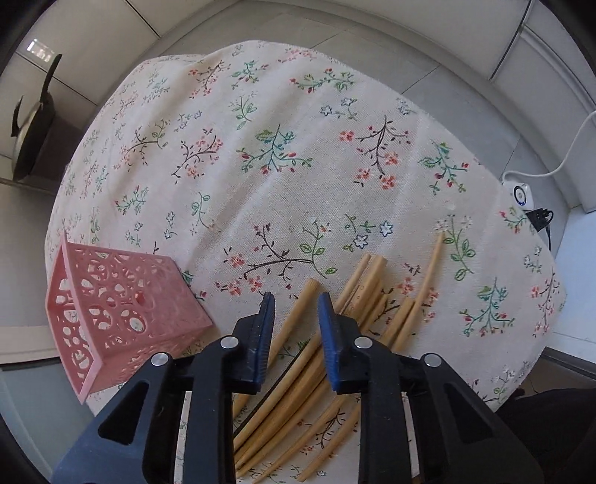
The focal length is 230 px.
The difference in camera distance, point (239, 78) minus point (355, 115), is 1.1 in.
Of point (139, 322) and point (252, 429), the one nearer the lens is point (139, 322).
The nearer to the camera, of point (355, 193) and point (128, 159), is point (355, 193).
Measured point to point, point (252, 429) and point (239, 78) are 12.4 in apart.
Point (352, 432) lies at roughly 5.0 in from the camera.
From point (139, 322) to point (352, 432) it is 6.5 in.
